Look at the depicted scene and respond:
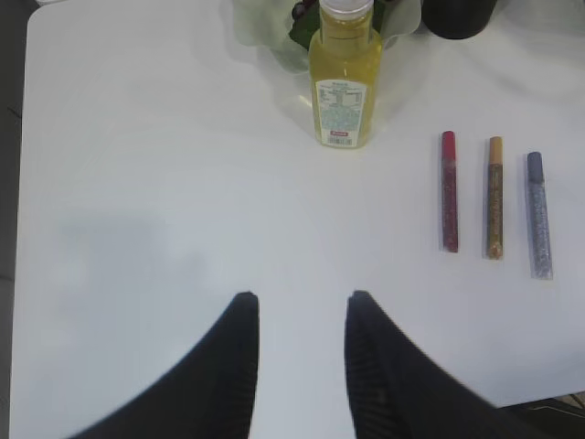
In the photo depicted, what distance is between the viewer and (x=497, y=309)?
0.421m

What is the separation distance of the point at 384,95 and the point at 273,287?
24.8cm

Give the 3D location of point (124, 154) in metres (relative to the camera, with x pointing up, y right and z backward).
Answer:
(0.057, -0.192, -0.514)

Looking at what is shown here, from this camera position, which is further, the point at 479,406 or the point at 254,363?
the point at 254,363

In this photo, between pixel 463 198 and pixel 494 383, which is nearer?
pixel 494 383

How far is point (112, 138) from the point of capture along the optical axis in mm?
523

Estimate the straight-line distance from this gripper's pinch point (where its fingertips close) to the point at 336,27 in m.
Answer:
0.269

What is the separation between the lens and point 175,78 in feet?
1.786

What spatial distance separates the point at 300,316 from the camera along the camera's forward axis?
43.5 centimetres

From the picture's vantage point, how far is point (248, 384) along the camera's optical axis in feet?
0.335

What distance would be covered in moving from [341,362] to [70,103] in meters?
0.430

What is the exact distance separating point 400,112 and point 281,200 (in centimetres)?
16.6

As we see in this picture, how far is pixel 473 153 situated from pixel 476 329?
18.1 centimetres

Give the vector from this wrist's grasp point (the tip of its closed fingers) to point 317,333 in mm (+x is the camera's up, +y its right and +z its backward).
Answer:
(-91, 21, -307)

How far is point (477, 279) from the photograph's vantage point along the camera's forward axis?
0.431 m

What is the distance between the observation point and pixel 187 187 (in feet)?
1.615

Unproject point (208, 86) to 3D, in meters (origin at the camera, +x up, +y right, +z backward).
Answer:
(0.140, -0.100, -0.536)

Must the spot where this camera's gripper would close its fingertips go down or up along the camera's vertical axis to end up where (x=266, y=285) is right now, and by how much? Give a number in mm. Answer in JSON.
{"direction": "down", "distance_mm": 49}

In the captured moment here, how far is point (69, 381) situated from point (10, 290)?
126 millimetres

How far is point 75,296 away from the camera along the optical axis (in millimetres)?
462

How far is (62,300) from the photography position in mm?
462

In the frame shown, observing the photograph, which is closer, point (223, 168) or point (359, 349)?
point (359, 349)

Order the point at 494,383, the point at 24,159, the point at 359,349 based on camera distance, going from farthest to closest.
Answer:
the point at 24,159
the point at 494,383
the point at 359,349

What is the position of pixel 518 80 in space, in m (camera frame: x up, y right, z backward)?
(0.137, 0.250, -0.502)

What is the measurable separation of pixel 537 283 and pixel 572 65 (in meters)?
0.253

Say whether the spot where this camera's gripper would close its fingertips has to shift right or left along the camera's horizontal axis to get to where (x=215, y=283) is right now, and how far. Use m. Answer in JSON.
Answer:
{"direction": "left", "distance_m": 0.081}

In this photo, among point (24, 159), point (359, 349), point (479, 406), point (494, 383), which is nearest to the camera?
point (479, 406)
